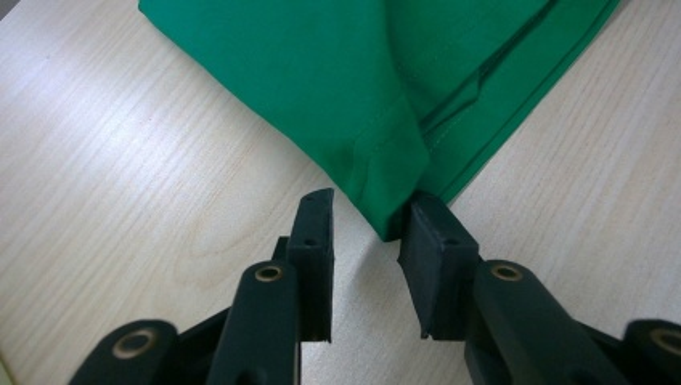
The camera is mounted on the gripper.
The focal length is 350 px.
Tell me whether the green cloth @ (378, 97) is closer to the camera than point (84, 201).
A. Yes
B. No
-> A. Yes
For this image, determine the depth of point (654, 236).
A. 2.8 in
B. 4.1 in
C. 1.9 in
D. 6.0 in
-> B. 4.1 in
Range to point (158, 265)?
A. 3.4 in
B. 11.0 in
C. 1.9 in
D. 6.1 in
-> D. 6.1 in
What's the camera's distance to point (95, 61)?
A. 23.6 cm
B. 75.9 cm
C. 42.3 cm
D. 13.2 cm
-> A. 23.6 cm
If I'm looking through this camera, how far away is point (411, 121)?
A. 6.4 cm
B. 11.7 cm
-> B. 11.7 cm
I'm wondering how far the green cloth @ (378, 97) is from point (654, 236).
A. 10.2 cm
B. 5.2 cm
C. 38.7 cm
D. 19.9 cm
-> A. 10.2 cm
